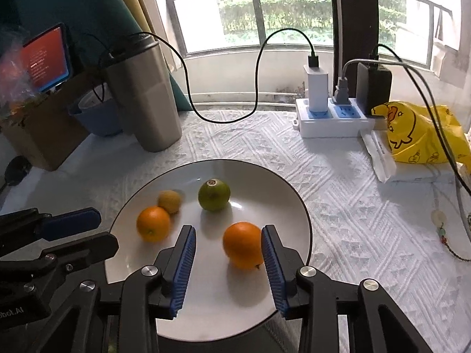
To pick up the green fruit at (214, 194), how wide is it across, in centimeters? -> Approx. 2.9 centimetres
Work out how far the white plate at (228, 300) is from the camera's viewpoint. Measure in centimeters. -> Approx. 14.2 centimetres
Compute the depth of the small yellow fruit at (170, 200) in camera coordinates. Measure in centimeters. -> Approx. 20.3 centimetres
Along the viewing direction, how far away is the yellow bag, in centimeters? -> Approx. 16.4 centimetres
